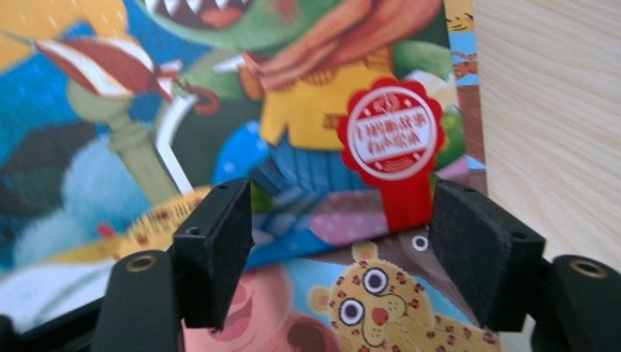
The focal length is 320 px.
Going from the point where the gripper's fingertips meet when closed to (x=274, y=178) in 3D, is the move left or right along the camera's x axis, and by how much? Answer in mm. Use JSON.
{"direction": "left", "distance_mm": 20}

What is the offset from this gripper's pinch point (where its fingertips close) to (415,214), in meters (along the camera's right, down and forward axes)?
(0.030, 0.008, 0.006)

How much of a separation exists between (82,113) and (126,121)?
0.016 metres

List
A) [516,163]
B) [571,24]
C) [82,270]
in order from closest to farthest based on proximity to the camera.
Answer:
[82,270] < [516,163] < [571,24]

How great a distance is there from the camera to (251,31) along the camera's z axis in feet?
0.379

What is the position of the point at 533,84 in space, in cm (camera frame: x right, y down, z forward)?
(13.7, -5.6, 19.4)

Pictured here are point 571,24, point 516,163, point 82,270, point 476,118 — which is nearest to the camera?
point 82,270

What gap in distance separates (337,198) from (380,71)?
0.160 ft

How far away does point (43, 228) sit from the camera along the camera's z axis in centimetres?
10.0

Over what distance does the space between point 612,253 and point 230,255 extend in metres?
0.167

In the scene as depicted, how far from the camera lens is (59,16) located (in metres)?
0.114

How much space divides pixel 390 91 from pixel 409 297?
7.2 centimetres

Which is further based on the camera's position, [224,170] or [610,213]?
[610,213]

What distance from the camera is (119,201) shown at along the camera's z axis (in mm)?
104

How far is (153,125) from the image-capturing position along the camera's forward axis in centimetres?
10.9

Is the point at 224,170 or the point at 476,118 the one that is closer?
the point at 224,170

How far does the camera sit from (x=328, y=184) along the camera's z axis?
110mm

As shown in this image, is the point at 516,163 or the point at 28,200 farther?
the point at 516,163

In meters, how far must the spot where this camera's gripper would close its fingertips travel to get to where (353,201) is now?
0.013

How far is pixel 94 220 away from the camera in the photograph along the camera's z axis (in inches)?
4.01

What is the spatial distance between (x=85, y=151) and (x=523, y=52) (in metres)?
0.251

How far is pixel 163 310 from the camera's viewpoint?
0.049m

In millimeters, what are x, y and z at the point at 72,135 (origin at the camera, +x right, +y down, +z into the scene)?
(-81, -14, 108)

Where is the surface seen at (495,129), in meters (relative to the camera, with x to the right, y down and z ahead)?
(0.105, -0.026, 0.180)

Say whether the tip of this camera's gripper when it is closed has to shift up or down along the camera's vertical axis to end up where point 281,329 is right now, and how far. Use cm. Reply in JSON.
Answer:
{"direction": "down", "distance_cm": 4.4}

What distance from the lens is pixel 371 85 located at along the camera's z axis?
11.3 cm

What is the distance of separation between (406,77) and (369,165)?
0.035 metres
